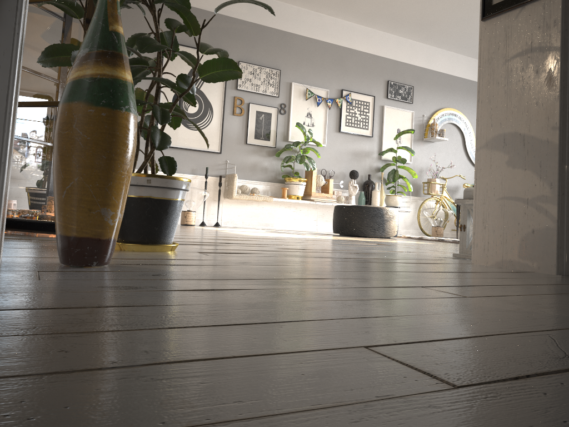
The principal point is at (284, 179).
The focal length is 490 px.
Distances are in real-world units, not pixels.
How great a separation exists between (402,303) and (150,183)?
1140 mm

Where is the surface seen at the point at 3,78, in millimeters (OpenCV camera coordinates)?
(-617, -223, 1078)

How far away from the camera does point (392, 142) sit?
23.9 feet

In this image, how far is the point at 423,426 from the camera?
41cm

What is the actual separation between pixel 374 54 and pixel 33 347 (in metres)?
7.15

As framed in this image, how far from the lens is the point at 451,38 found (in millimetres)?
7394

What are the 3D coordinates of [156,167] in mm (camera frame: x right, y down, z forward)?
(-554, -56, 2136)

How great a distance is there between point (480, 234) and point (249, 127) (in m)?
4.23

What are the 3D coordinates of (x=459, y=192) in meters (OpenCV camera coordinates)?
(2.82, 0.21, 7.94)

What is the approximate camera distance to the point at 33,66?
2.53 m

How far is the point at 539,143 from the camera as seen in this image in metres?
2.08

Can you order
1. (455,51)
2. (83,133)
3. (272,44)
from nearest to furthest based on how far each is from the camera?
(83,133) → (272,44) → (455,51)

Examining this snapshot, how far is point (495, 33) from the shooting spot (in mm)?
2337

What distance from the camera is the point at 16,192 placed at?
2.49 m

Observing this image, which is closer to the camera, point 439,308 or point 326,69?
point 439,308

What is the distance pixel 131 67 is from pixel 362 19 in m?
5.46

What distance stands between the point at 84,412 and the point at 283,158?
607 centimetres

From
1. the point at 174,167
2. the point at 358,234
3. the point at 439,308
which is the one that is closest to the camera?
the point at 439,308

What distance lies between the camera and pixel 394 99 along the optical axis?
7.34 m

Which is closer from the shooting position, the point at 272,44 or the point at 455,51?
the point at 272,44

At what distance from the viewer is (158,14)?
2.11m

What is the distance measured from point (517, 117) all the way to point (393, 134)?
517 cm

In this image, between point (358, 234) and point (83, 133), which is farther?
point (358, 234)
